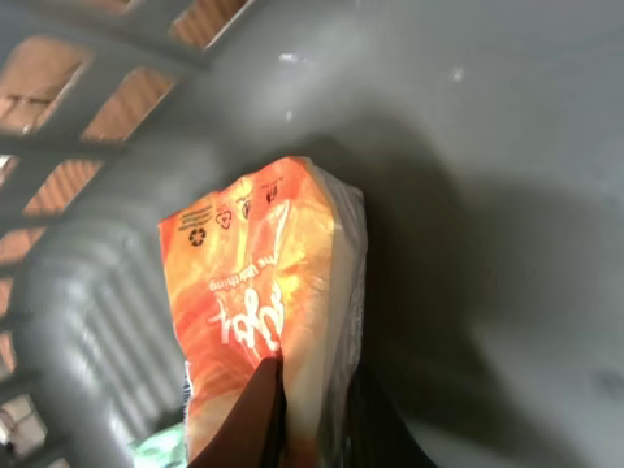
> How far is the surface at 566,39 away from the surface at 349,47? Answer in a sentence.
The vector from the surface at 566,39 to the surface at 349,47 has a length of 0.047 m.
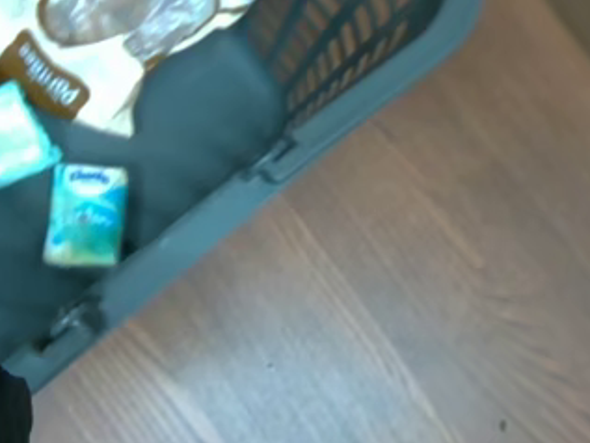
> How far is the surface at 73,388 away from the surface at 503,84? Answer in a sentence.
The vector from the surface at 73,388 to the surface at 503,84 has a length of 0.490 m.
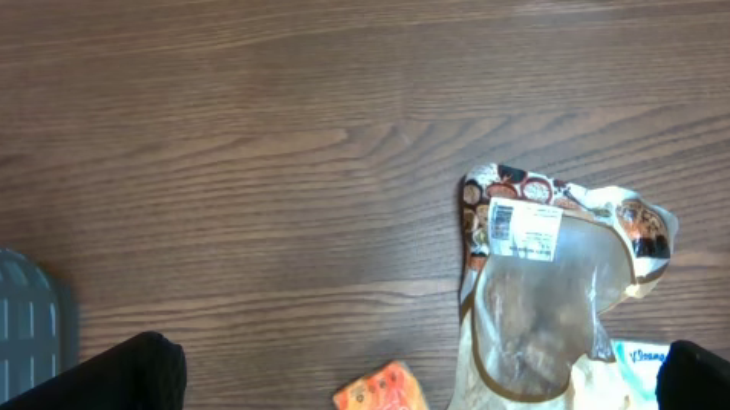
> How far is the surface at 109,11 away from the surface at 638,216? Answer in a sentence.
The vector from the surface at 109,11 to the surface at 638,216 has a length of 0.446 m.
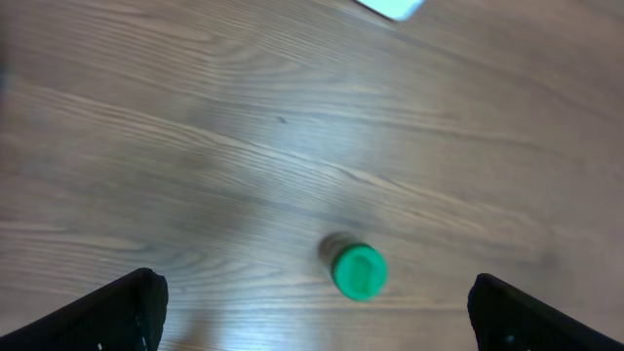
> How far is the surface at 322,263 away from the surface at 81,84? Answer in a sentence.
The vector from the surface at 322,263 to the surface at 81,84 has a length of 0.385 m.
